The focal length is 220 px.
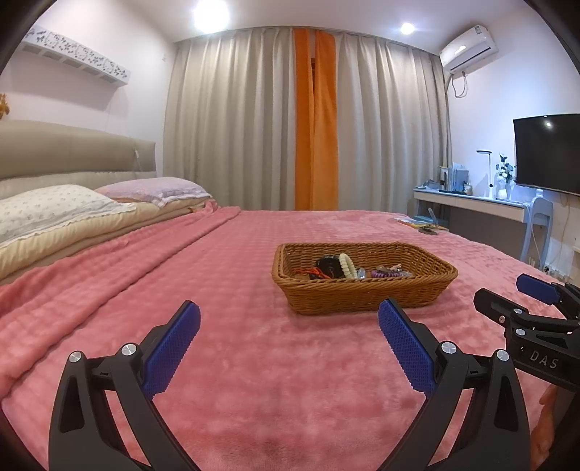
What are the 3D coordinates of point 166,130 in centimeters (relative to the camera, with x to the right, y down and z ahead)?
(-133.4, -117.3, 193.3)

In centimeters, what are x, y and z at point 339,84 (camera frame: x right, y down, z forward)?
(52.1, -162.2, 187.7)

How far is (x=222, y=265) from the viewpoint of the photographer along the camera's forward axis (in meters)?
0.490

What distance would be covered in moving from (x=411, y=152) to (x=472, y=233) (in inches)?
41.86

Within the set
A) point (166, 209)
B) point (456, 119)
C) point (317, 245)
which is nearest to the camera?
point (317, 245)

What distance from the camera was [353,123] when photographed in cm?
195.7

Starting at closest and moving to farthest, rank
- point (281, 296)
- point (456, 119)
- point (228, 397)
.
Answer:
point (228, 397) < point (281, 296) < point (456, 119)

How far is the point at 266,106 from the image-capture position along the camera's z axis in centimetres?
189.9

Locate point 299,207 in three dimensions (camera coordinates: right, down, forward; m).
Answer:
(0.094, -0.308, 2.143)

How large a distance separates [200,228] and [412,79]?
2.691 m

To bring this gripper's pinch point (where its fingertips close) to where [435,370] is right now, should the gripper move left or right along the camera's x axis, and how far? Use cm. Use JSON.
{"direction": "right", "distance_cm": 5.1}

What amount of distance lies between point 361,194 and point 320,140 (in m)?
0.674

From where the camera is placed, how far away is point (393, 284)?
0.263 m

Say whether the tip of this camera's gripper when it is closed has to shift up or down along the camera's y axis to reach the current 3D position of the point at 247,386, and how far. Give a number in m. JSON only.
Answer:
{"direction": "down", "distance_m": 0.103}

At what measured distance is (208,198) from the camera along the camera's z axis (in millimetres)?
1451

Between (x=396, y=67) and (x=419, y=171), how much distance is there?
4.180 ft

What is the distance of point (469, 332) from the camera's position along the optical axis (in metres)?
0.213

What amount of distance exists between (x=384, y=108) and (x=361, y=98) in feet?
0.898

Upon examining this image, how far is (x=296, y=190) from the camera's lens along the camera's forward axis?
2105 millimetres

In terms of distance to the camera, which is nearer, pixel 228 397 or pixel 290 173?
pixel 228 397

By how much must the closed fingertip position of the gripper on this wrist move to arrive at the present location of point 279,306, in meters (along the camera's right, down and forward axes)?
(-0.015, 0.067, 0.197)

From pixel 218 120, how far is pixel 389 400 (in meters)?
2.348

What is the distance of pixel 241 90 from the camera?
182.7cm

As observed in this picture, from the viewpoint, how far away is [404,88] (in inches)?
71.79

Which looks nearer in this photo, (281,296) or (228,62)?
(281,296)

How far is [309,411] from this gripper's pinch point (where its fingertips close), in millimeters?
112
